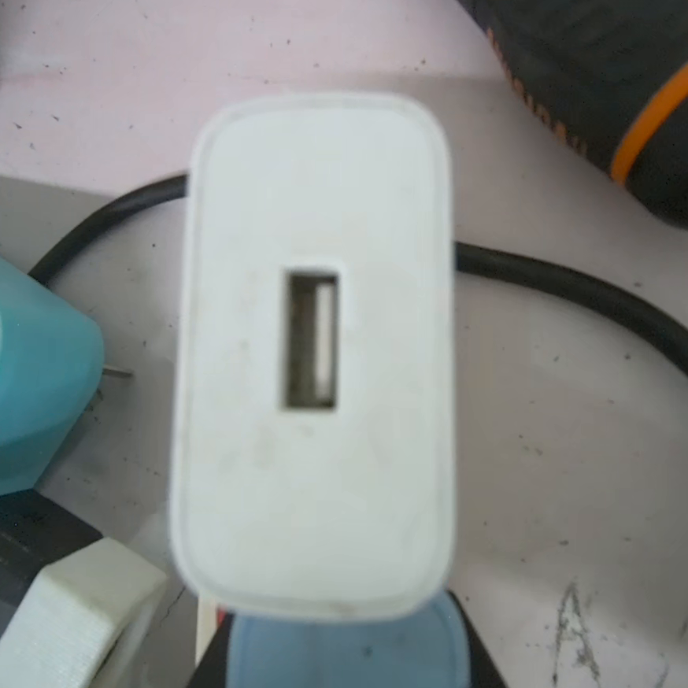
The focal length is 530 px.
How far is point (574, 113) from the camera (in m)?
0.11
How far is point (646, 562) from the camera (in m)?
0.12
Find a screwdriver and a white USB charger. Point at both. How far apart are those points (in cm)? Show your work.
Screwdriver: pixel (608, 46), depth: about 10.5 cm
White USB charger: pixel (314, 348), depth: about 5.2 cm
Offset across the image: about 7.8 cm
Depth offset = 10.5 - 5.2 = 5.3 cm
Straight-line distance = sqrt(offset across the image^2 + depth offset^2) = sqrt(7.8^2 + 5.3^2) = 9.4 cm
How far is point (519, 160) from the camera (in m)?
0.14
